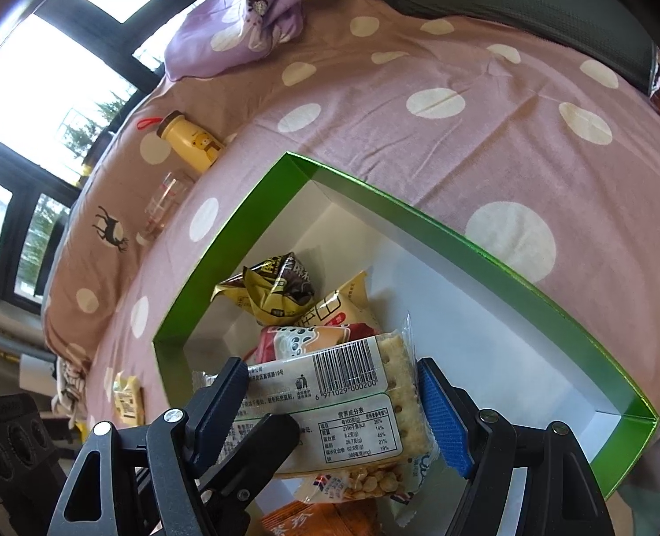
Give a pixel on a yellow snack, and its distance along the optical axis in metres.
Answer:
(127, 397), 0.281 metres

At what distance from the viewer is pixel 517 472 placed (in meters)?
0.10

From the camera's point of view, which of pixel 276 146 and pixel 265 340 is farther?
pixel 276 146

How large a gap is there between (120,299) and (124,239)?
0.434ft

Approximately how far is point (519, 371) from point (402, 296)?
92mm

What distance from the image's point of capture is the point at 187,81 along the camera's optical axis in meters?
0.37

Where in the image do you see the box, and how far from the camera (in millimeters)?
(421, 216), 113 millimeters

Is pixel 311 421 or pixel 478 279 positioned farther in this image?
pixel 478 279

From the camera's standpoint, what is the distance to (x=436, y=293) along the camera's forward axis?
0.17 meters

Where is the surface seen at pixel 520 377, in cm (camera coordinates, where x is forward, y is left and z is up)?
(12.0, -11.1, -6.1)

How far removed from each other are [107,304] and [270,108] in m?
0.57

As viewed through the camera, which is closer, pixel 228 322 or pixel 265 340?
pixel 265 340

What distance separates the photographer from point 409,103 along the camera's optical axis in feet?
0.86

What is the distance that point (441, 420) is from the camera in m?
0.08

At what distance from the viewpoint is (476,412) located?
69 mm

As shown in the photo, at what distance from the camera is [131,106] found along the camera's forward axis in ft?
2.50

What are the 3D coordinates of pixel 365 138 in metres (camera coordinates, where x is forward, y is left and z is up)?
(0.264, -0.038, 0.139)

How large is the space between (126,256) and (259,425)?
1.900 ft

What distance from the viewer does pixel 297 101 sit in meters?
0.38
